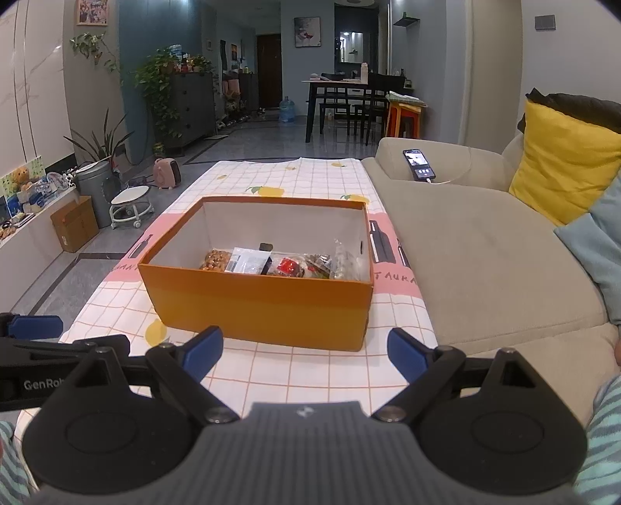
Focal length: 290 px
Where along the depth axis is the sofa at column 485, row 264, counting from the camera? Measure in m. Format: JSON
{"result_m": 0.516}
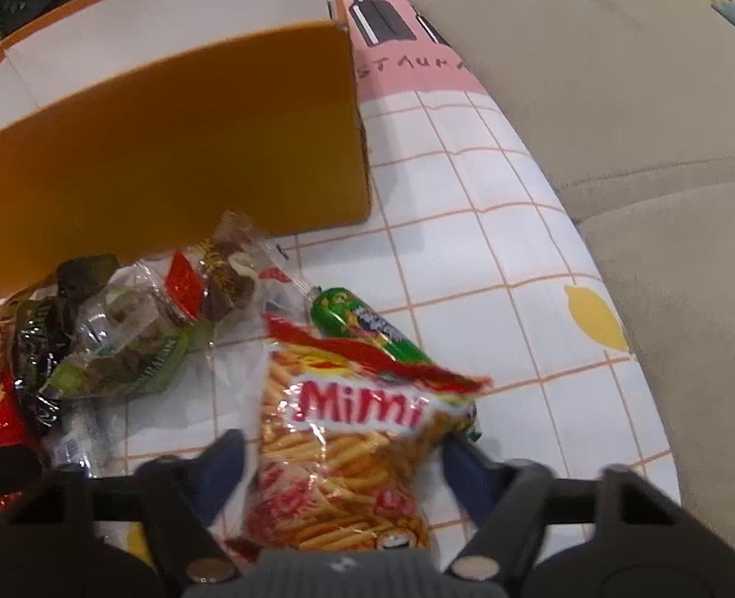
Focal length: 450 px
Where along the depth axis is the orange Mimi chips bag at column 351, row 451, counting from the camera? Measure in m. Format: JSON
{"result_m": 0.117}
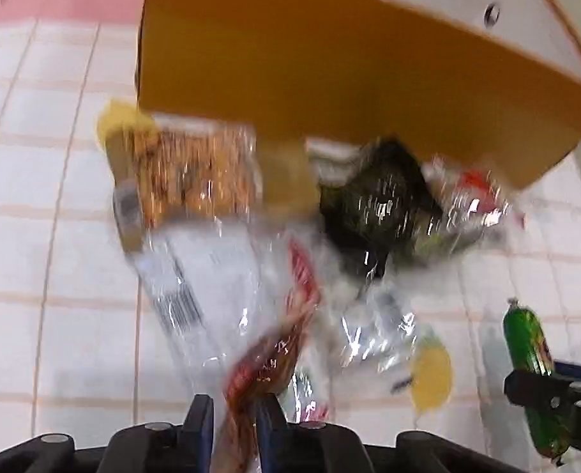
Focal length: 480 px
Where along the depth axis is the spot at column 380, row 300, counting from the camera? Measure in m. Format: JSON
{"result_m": 0.242}
